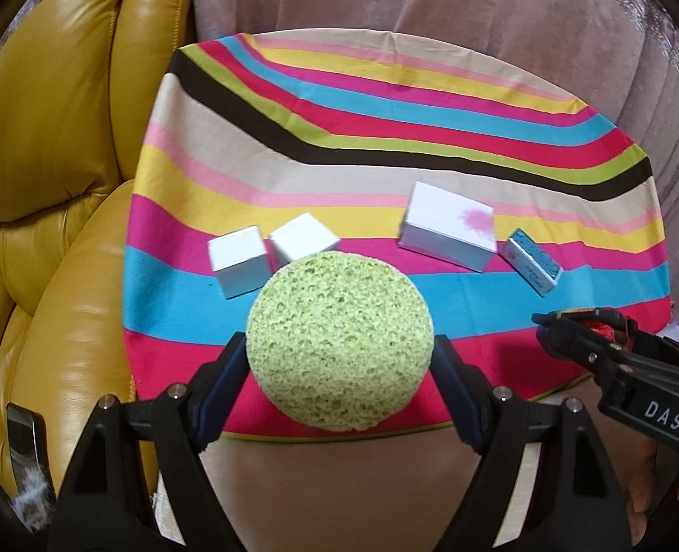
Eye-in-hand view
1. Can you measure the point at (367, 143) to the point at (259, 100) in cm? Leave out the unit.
16.6
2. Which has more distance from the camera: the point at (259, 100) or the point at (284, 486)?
point at (259, 100)
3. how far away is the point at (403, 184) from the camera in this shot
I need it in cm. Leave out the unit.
31.1
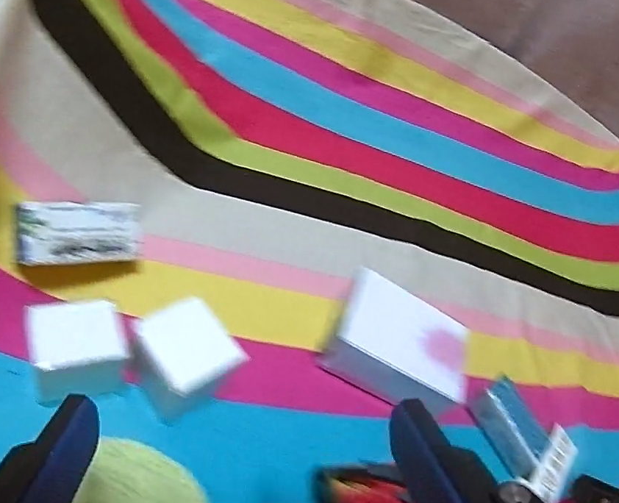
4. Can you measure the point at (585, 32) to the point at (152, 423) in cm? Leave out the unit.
72.0
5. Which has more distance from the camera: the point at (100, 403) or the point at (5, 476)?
point at (100, 403)
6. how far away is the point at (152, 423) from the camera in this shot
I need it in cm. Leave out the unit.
19.8
